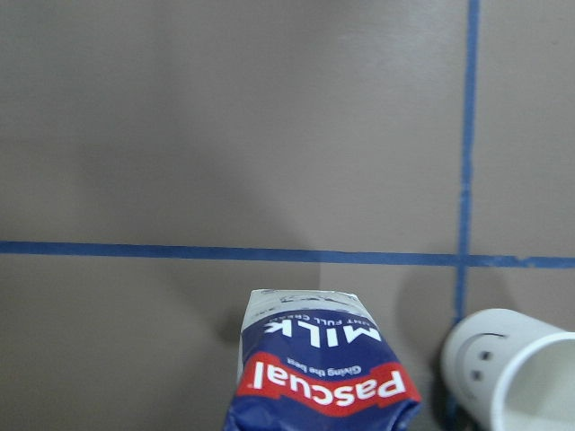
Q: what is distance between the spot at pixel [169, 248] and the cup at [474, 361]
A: About 243 mm.
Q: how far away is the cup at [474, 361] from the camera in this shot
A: About 301 mm.
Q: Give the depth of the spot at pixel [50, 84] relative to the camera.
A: About 319 mm.
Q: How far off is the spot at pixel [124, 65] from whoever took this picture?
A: About 323 mm.
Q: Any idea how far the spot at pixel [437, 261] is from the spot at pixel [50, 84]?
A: About 337 mm.
